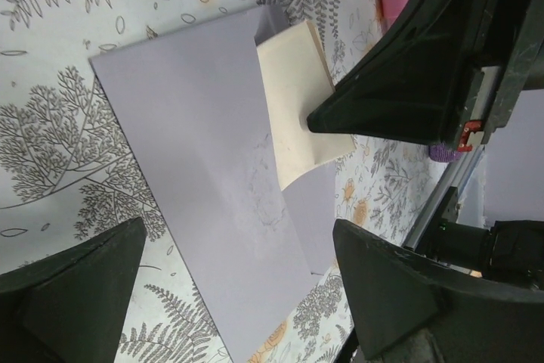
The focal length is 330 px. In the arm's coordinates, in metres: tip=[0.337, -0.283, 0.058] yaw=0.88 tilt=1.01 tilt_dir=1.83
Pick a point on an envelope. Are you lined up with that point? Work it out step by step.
Envelope: at (214, 159)
Where the gripper would land, going straight down: (181, 211)
Offset right in the picture: about 0.023 m
Offset up in the picture: about 0.029 m
Picture right, in the arm's axes = (cos(yaw), sin(yaw)) = (cos(0.88), sin(0.88)) = (0.637, 0.771)
Picture up, in the arm's axes = (-sin(yaw), cos(yaw)) = (-0.771, 0.637)
Move = offset right * picture right + offset up * picture up = 0.023 * (0.637, 0.771) + 0.029 * (-0.771, 0.637) = (-0.008, 0.036) m
Goal = tip + move = (0.337, -0.283) + (-0.008, 0.036) = (0.329, -0.247) m
Length of the move = sqrt((-0.008)^2 + 0.036^2) = 0.037 m
Lined up (within 0.02 m)? 0.037 >= 0.02, so no
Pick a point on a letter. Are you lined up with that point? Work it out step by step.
Letter: at (297, 113)
Where the gripper would land, going straight down: (181, 211)
Offset right in the picture: about 0.081 m
Offset up in the picture: about 0.059 m
Picture right, in the arm's axes = (cos(yaw), sin(yaw)) = (cos(0.88), sin(0.88)) = (0.637, 0.771)
Picture up, in the arm's axes = (-sin(yaw), cos(yaw)) = (-0.771, 0.637)
Move = offset right * picture right + offset up * picture up = 0.081 * (0.637, 0.771) + 0.059 * (-0.771, 0.637) = (0.006, 0.100) m
Goal = tip + move = (0.337, -0.283) + (0.006, 0.100) = (0.343, -0.183) m
Length of the move = sqrt(0.006^2 + 0.100^2) = 0.100 m
Lined up (within 0.02 m)? 0.100 >= 0.02, so no
